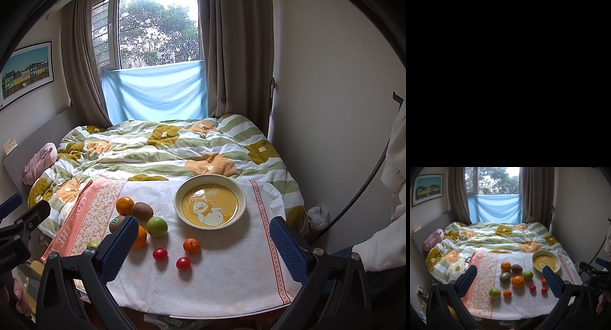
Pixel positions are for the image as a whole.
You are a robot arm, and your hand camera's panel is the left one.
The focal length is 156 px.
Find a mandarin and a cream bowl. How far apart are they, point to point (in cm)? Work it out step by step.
Mandarin: pixel (191, 245), depth: about 31.6 cm
Cream bowl: pixel (178, 203), depth: about 42.2 cm
Gap in the image plane: about 8.6 cm
Depth gap = 42.2 - 31.6 = 10.6 cm
Distance = sqrt(gap in the image plane^2 + depth gap^2) = sqrt(8.6^2 + 10.6^2) = 13.6 cm
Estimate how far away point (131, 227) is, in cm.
9.8
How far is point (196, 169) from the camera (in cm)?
83.9
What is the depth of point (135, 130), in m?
1.206
